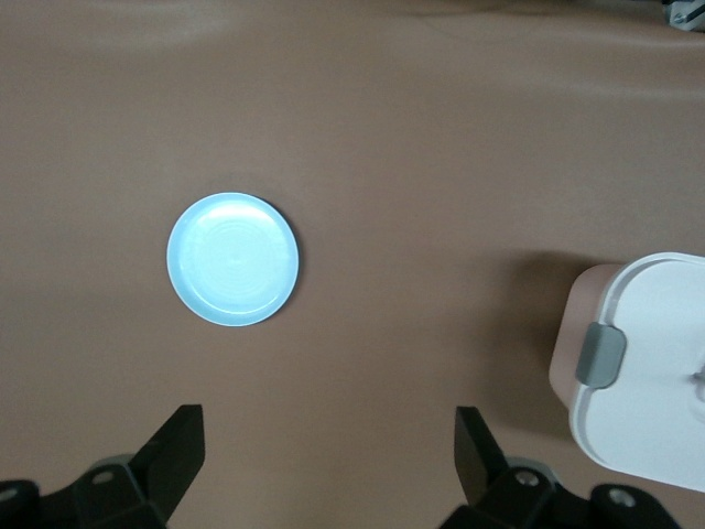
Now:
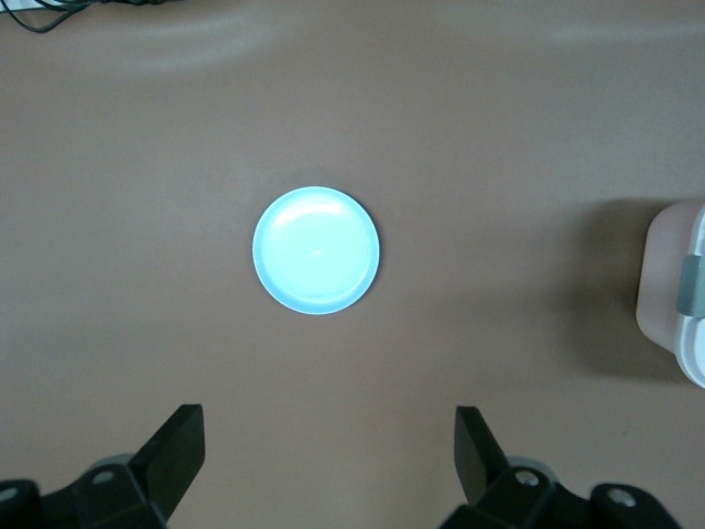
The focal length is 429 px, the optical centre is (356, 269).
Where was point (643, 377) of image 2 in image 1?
[550, 433]
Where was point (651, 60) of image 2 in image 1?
[596, 115]
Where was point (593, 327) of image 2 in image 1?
[506, 377]
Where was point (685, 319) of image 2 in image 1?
[581, 387]
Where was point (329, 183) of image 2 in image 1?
[257, 191]
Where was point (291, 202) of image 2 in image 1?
[215, 205]
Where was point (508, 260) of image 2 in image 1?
[430, 297]
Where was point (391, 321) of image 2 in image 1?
[303, 342]
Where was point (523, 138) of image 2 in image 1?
[461, 174]
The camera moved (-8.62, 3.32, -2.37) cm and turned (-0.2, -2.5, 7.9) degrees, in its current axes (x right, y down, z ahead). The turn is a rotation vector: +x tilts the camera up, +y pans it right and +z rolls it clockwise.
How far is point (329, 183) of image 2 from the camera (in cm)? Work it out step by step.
Same point in image 1: (257, 191)
Lens distortion: small
Without the rotation = (257, 191) rotated by (0.2, 2.5, -7.9) degrees = (267, 203)
Disparity in x = 267 − 329 = -62 px
Pixels from centre = 267 − 356 = -89 px
Depth = (focal length × move right − pixels from centre × move ahead) / disparity = (429 × (-8.62) − (-89) × (-2.37)) / (-62) = (-3697.98 − 210.93) / (-62) = -3908.91 / (-62) = 63.0 cm
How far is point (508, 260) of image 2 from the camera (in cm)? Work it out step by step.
Same point in image 1: (430, 297)
Lens distortion: small
Without the rotation = (430, 297) rotated by (0.2, 2.5, -7.9) degrees = (452, 284)
Disparity in x = 452 − 508 = -56 px
Pixels from centre = 452 − 356 = 96 px
Depth = (focal length × move right − pixels from centre × move ahead) / disparity = (429 × (-8.62) − 96 × (-2.37)) / (-56) = (-3697.98 − (-227.52)) / (-56) = -3470.46 / (-56) = 62.0 cm
